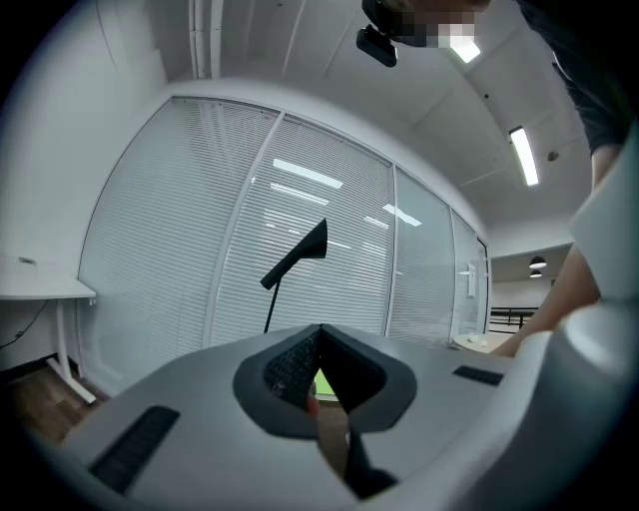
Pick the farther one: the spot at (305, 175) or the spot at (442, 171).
The spot at (442, 171) is more distant.

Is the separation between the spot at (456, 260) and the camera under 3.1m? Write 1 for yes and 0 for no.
1

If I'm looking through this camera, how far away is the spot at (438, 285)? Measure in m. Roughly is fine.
It's roughly 1.2m from the lens.

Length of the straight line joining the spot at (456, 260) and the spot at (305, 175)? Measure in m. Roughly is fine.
~1.9m

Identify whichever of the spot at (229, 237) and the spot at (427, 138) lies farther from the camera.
The spot at (427, 138) is more distant.

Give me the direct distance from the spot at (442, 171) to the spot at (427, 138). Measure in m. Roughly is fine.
~0.6m

